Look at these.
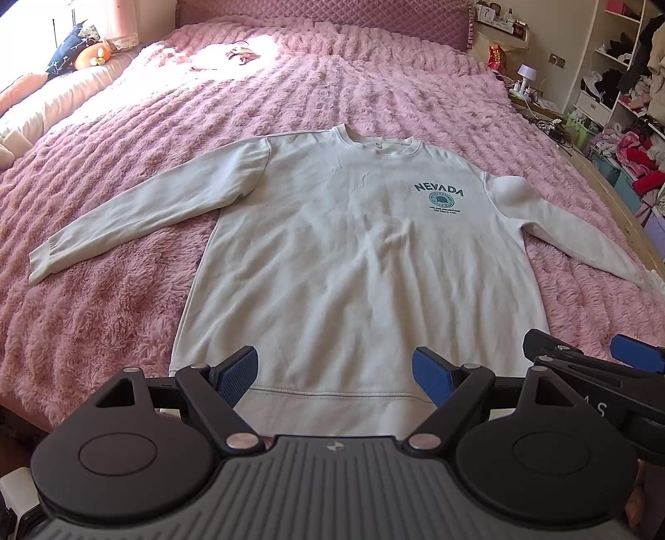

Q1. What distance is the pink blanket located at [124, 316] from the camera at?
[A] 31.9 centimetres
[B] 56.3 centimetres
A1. [A] 31.9 centimetres

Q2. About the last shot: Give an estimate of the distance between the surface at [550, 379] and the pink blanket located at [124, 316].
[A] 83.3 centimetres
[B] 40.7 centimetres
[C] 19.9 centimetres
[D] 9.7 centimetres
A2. [B] 40.7 centimetres

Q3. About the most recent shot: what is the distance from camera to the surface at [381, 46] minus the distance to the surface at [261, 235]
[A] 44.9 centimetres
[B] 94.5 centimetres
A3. [B] 94.5 centimetres

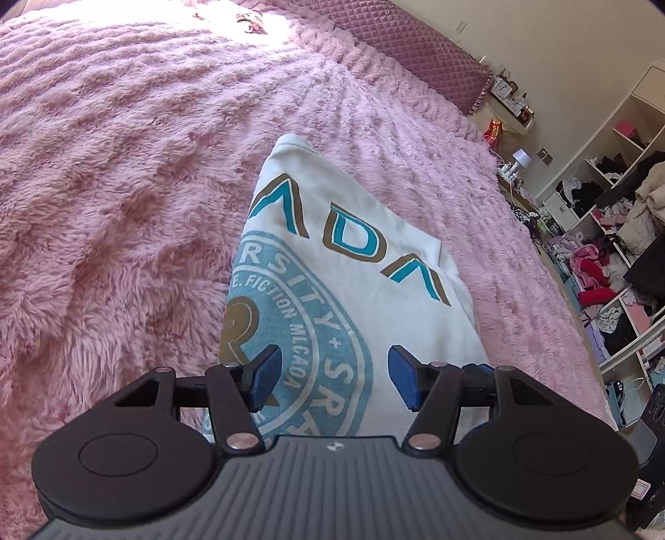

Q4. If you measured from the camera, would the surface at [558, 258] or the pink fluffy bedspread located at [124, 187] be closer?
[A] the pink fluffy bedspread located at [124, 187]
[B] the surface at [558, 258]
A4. [A] the pink fluffy bedspread located at [124, 187]

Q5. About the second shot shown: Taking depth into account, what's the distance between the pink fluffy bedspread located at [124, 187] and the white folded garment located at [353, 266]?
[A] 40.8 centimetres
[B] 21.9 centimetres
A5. [B] 21.9 centimetres

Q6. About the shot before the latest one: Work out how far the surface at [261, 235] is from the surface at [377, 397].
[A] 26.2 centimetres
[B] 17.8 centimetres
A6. [A] 26.2 centimetres

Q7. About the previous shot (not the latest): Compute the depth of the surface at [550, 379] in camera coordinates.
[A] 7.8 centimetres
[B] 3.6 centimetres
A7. [A] 7.8 centimetres

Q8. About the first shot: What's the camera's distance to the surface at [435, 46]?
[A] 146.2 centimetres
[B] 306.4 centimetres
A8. [A] 146.2 centimetres

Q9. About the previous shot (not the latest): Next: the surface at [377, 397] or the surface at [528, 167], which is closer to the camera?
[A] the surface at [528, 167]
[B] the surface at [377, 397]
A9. [B] the surface at [377, 397]

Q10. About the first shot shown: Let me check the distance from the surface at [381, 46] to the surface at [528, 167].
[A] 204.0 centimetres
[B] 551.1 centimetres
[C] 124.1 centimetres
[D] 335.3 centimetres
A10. [C] 124.1 centimetres

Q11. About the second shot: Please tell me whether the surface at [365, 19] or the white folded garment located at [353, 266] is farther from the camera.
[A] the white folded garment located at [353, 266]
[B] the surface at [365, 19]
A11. [B] the surface at [365, 19]

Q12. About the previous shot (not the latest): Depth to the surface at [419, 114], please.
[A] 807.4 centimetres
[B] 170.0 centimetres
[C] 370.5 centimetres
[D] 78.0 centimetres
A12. [D] 78.0 centimetres

